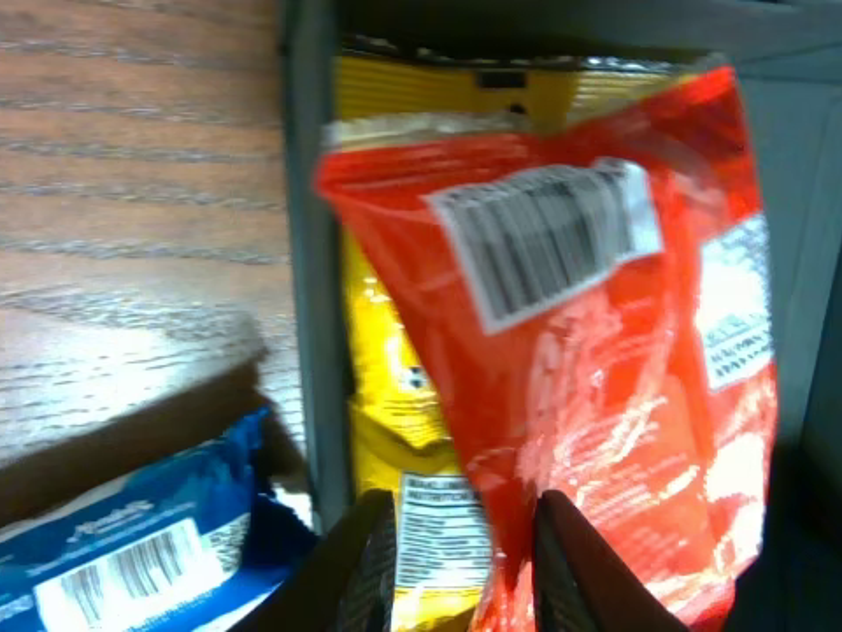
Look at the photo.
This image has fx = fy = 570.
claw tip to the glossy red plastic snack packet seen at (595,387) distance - 3.3 cm
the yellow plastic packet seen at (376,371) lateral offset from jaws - left by 1.8 cm
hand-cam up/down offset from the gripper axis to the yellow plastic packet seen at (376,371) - up by 0.2 cm
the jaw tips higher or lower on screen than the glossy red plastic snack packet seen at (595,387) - lower
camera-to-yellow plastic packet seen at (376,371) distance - 13.4 cm
